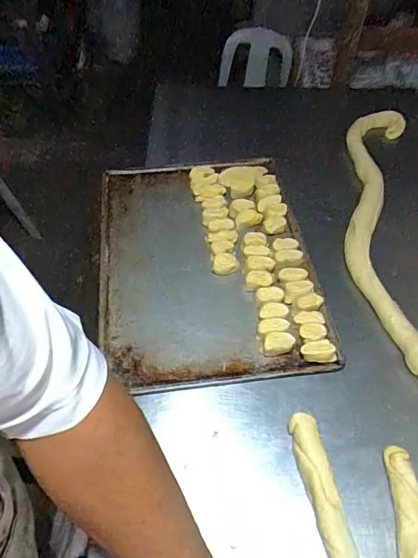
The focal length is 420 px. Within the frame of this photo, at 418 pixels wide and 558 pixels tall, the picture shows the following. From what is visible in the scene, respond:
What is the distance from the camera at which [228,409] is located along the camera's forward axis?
545mm

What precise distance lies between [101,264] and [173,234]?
0.454 ft

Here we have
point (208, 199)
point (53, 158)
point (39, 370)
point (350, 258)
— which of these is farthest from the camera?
point (208, 199)

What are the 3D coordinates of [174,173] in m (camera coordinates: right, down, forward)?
(-0.066, -0.204, 0.824)

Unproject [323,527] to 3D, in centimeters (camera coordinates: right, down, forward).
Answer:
(12.2, 26.4, 45.3)

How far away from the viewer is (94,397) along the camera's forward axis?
304 mm

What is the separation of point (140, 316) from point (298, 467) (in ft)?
0.974

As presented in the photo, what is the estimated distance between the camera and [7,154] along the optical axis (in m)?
0.603

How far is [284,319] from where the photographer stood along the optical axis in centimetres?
59.4

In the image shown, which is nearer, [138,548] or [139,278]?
[138,548]

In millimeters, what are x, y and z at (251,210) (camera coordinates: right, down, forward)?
(73, -118, 736)

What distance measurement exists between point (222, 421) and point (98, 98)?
41.5 centimetres

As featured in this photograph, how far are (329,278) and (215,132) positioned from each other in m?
0.361

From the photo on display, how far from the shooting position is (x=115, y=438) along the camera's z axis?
1.027 ft

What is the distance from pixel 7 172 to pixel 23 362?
17.65 inches

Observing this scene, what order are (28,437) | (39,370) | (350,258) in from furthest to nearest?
(350,258) > (28,437) > (39,370)

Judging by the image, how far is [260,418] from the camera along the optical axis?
541 millimetres

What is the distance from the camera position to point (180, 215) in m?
0.761

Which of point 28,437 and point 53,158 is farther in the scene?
point 53,158

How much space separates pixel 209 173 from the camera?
812mm

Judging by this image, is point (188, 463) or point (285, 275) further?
point (285, 275)

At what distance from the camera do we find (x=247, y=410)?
54.5cm

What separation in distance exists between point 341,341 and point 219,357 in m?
0.180
